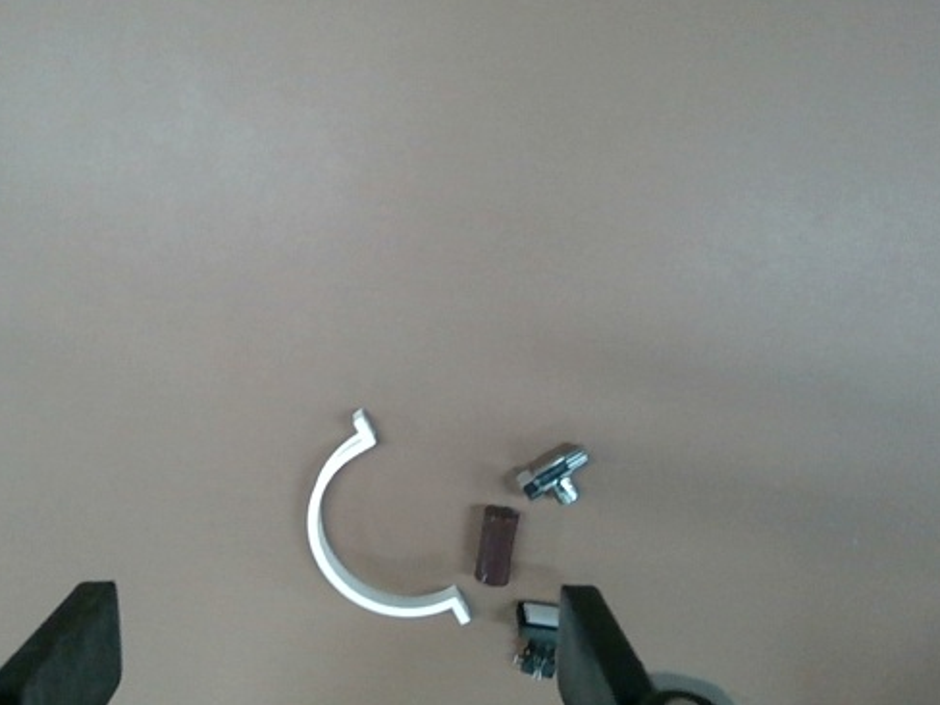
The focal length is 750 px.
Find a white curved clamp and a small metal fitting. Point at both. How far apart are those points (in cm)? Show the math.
White curved clamp: pixel (393, 605), depth ≈ 62.9 cm
Small metal fitting: pixel (548, 472), depth ≈ 60.7 cm
Difference across the image ≈ 17.0 cm
Depth difference = 62.9 - 60.7 = 2.2 cm
Distance = √(difference across the image² + depth difference²) = √(17.0² + 2.2²) = 17.1 cm
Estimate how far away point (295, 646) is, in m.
0.657
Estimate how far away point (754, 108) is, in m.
0.579
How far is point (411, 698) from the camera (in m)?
0.660
